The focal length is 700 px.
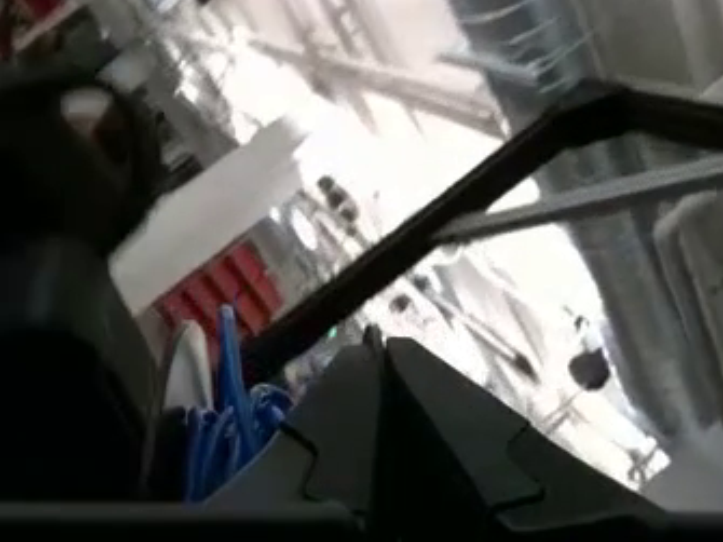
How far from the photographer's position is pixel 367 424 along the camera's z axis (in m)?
0.076

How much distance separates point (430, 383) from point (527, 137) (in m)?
0.658

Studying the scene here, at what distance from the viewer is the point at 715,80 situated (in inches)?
89.41

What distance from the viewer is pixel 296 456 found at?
68 mm

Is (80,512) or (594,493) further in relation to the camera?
(594,493)

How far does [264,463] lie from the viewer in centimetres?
6.7

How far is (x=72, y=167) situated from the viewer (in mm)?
176

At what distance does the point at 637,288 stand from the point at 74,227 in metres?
3.400

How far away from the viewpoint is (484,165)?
0.710 meters

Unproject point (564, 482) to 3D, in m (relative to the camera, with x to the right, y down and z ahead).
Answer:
(0.018, 0.019, 0.064)

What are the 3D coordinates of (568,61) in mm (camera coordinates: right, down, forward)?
(779, -795, 2686)

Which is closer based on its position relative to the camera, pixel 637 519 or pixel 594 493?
pixel 637 519

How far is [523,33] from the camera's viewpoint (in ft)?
8.624

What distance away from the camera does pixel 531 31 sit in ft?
8.588

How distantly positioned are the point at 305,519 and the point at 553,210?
2.073ft

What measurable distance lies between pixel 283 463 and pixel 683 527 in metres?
0.039

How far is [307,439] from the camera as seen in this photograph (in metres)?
0.071

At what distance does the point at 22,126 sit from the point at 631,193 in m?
0.538

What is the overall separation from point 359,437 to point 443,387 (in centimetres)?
1.7

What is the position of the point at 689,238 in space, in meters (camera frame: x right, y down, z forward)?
(1.090, -0.110, 2.419)
